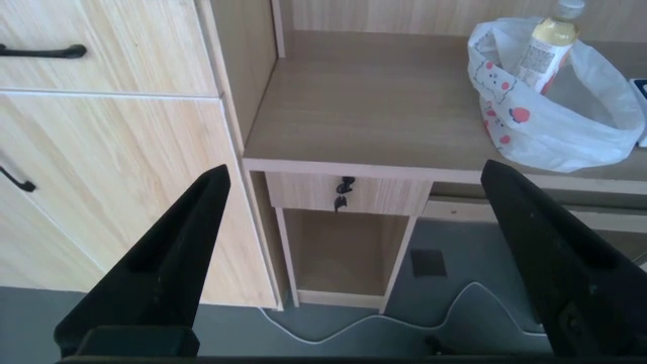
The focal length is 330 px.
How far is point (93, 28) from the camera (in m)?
0.387
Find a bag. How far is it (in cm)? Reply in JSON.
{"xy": [564, 130], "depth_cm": 48.0}
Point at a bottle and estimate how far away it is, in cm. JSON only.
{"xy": [556, 33], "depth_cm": 53.4}
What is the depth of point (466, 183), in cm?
58.2
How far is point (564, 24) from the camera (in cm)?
52.5
